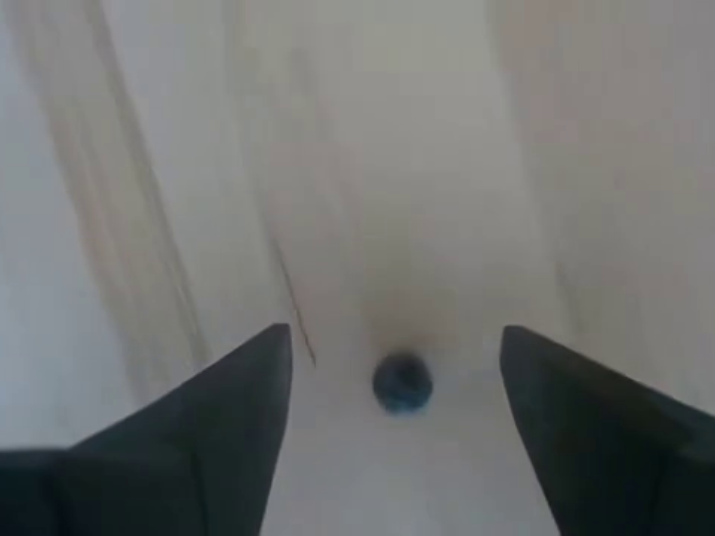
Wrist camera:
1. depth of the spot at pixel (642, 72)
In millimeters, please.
118mm
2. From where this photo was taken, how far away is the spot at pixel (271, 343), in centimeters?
9.1cm
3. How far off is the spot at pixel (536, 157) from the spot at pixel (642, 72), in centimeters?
3.3cm
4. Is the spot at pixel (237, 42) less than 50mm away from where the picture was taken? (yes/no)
no
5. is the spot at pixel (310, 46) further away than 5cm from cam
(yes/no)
yes
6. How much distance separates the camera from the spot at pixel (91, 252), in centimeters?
13.1cm
